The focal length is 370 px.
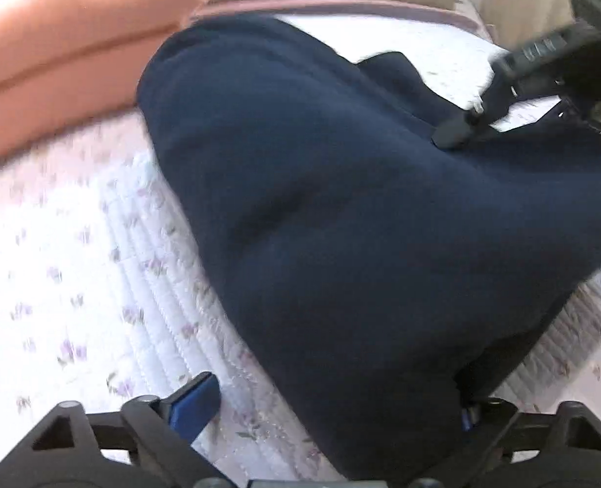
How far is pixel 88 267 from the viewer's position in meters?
0.194

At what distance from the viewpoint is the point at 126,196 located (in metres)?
0.241

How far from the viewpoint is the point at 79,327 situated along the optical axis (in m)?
0.166

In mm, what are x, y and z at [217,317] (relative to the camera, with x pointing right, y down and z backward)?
(-42, 37, -178)

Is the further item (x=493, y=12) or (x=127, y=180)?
(x=493, y=12)

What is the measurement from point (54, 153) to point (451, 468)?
0.375 m

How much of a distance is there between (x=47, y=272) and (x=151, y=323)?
88 mm

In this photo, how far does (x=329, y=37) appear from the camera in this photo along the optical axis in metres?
0.596

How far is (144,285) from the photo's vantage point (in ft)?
0.621

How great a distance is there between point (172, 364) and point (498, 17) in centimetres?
196.6

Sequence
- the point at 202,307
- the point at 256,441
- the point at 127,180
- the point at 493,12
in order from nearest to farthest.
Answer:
the point at 256,441 < the point at 202,307 < the point at 127,180 < the point at 493,12

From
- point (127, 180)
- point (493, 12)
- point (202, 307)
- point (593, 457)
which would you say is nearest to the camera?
point (593, 457)

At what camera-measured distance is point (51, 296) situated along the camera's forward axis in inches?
6.97

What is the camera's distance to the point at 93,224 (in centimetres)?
22.0

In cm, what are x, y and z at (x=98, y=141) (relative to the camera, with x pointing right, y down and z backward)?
(-18.9, -10.1, -29.5)

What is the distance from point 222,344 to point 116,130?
0.842 feet

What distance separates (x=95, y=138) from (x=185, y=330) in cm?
23.9

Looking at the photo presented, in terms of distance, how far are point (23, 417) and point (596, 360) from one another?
329 millimetres

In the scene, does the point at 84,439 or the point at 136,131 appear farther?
the point at 136,131

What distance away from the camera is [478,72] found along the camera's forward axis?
55.5 centimetres

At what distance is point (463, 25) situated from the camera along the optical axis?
43.92 inches

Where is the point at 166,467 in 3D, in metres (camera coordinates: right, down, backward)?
(-0.028, 0.044, -0.059)
